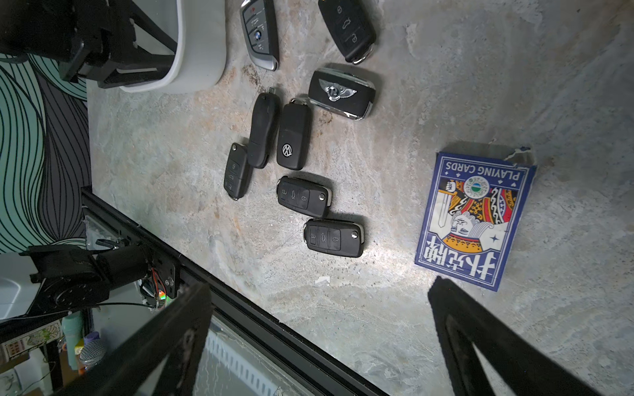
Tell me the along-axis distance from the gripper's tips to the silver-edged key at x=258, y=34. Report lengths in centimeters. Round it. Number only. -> 23
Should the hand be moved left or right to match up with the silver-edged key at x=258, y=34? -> left
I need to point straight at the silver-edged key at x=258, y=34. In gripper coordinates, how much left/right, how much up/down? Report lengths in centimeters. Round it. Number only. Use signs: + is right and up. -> [-7, 13]
